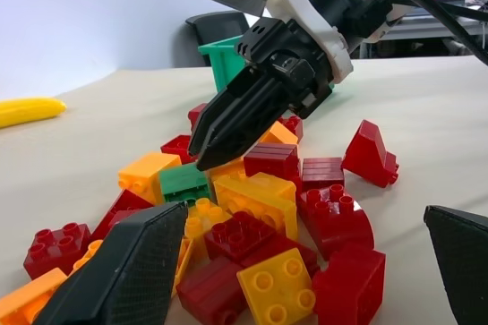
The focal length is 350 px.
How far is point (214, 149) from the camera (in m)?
0.230
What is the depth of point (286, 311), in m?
0.171
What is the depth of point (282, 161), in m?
0.253
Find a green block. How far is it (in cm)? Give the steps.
Position in the image: (183, 181)
Endpoints: (160, 190), (206, 178)
Span in pixels = √((206 - 160)² + (190 - 178)²) = 48 px
Real span ≈ 3.4 cm
Distance from the camera = focal length × real span / span in pixels = 350 × 3.4 / 48 = 24.8 cm
